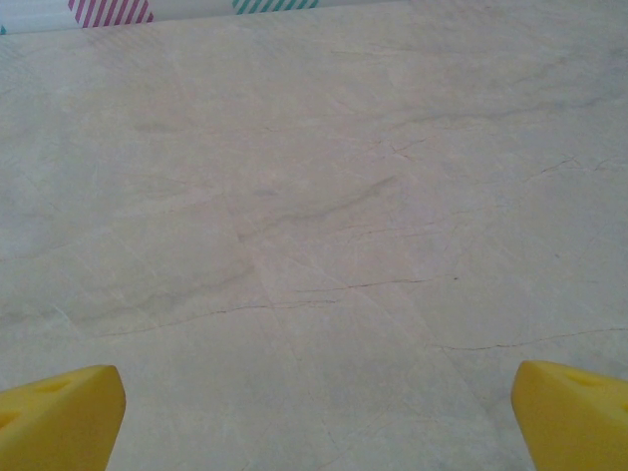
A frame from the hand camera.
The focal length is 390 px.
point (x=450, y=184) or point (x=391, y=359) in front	Point (x=391, y=359)
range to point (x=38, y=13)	41.3 cm
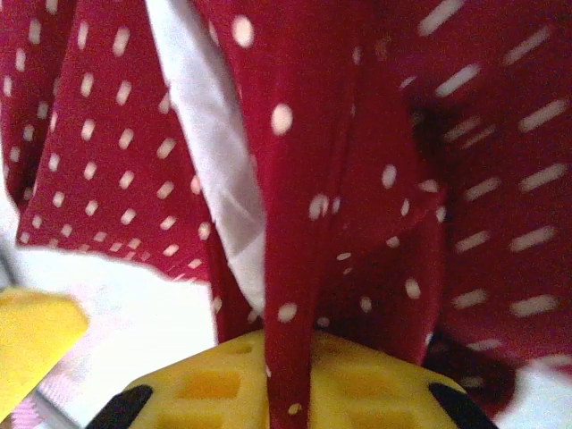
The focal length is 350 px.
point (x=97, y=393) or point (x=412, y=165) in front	Point (x=412, y=165)
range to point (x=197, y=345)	21.3 cm
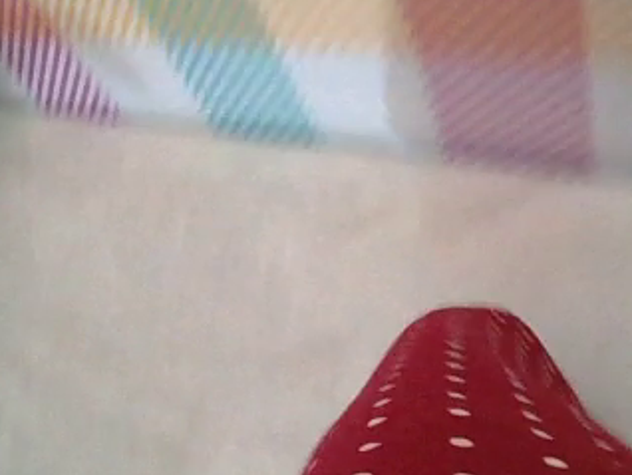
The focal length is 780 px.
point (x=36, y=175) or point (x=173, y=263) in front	Point (x=173, y=263)
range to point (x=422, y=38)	40.7 cm
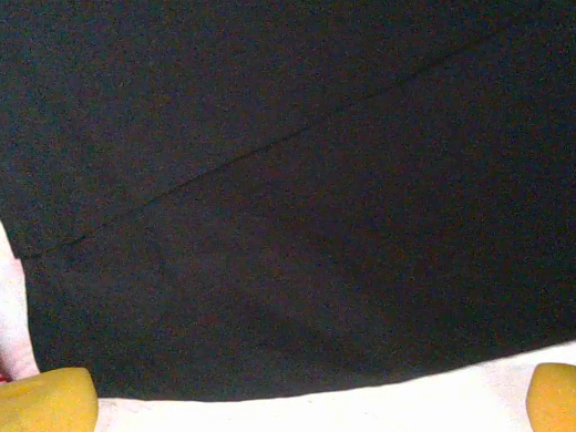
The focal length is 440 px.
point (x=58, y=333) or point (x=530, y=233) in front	Point (x=530, y=233)
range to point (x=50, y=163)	26.8 cm
